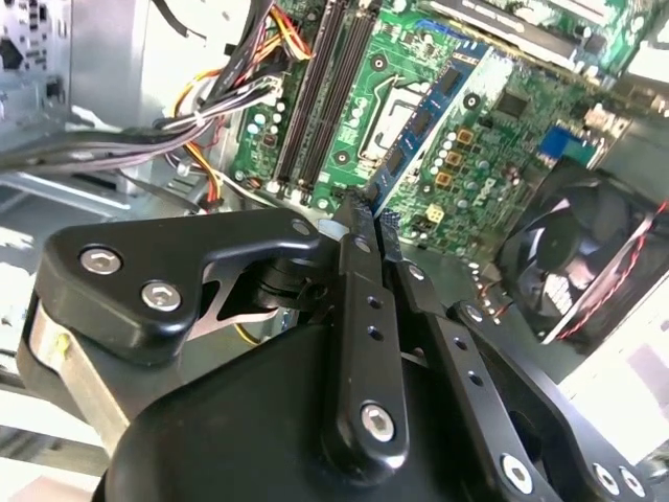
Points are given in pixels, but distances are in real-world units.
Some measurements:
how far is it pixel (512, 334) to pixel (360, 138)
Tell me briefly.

Close to 0.187 meters.

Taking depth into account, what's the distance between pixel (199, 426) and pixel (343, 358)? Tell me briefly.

About 0.027 meters apart.

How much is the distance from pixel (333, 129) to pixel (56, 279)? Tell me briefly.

0.267 meters

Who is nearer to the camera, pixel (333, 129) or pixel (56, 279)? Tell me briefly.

Closer: pixel (56, 279)

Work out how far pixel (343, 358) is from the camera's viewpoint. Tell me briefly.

Maybe 0.073 meters.

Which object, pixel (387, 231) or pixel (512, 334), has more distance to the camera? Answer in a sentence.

Pixel (512, 334) lies farther out.

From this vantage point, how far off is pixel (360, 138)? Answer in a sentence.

That's 0.322 meters.

